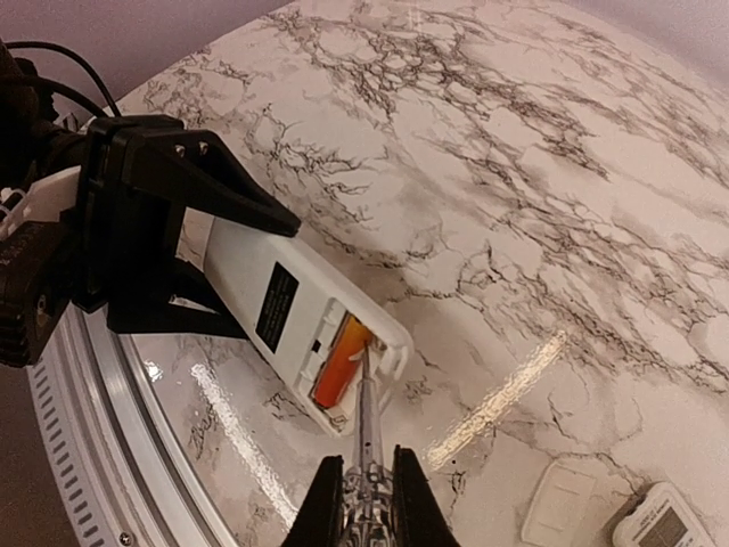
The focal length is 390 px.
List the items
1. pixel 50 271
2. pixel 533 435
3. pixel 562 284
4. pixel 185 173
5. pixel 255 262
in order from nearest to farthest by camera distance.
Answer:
1. pixel 50 271
2. pixel 185 173
3. pixel 255 262
4. pixel 533 435
5. pixel 562 284

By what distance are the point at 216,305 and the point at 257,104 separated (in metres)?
0.276

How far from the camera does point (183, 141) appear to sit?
161 millimetres

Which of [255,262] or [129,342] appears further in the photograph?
[129,342]

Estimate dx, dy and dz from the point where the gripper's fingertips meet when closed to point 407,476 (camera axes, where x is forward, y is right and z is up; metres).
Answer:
(-0.017, 0.009, 0.006)

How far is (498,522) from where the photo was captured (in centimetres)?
18.0

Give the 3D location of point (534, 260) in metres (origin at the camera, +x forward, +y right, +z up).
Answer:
(0.256, 0.125, 0.007)

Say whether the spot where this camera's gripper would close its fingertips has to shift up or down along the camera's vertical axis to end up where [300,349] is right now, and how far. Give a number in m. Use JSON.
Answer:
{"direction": "up", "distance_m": 0.020}

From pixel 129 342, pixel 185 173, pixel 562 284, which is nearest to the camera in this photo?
pixel 185 173

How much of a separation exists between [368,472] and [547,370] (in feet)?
0.584

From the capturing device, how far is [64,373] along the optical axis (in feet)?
0.864

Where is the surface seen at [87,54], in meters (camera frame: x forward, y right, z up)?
(0.438, -0.409, 0.330)

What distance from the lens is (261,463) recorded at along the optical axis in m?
0.216

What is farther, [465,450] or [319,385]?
[465,450]

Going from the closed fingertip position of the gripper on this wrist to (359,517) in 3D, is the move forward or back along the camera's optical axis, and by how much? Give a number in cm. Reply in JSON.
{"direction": "back", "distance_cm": 2.1}

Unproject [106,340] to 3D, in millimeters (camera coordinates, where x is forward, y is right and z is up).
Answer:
(274, -204, -57)

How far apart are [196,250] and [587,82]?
0.431 m

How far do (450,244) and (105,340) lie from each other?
0.283m

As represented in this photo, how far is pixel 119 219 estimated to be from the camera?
0.156 meters

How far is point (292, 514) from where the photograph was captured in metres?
0.199

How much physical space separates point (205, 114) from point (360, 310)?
0.367 m

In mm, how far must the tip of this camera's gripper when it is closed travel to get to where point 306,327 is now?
68

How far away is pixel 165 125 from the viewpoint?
0.558ft

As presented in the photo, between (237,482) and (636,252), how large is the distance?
32.1 centimetres

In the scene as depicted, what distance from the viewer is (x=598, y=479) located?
17.9cm

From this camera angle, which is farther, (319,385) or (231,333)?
(231,333)

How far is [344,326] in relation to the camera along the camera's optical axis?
142mm
